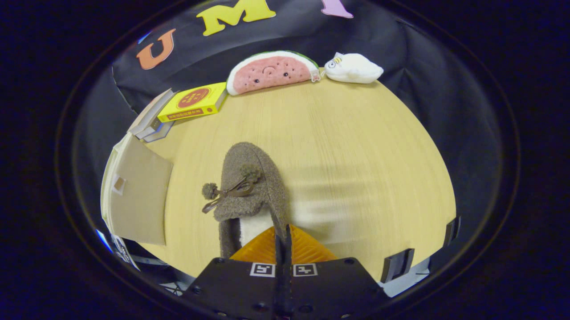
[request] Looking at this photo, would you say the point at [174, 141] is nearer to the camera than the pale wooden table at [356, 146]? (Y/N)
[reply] N
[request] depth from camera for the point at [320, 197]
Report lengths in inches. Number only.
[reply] 8.5
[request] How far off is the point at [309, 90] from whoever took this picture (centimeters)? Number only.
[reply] 40.2
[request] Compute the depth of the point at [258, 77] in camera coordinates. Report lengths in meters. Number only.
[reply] 0.358
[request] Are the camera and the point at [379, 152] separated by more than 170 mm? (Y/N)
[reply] Y
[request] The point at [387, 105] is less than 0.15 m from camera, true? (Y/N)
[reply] N
